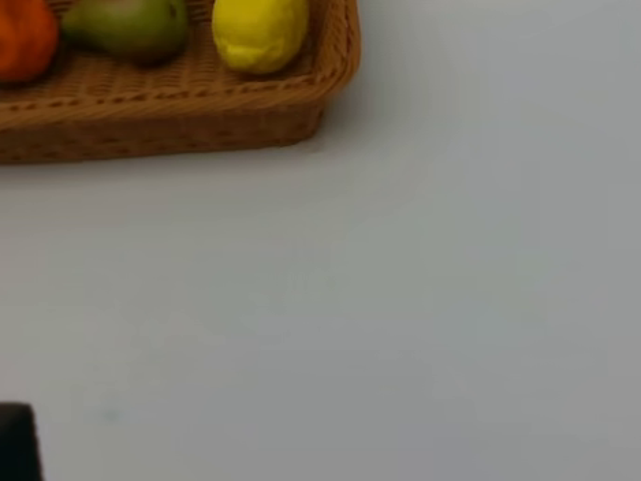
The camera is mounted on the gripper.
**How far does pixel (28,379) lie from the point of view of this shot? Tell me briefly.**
Somewhere near 45.1 centimeters.

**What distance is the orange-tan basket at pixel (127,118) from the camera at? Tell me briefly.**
It's roughly 49.7 centimeters from the lens.

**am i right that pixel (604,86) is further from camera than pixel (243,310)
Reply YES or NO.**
YES

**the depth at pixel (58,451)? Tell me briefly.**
Estimated at 42.0 centimeters.

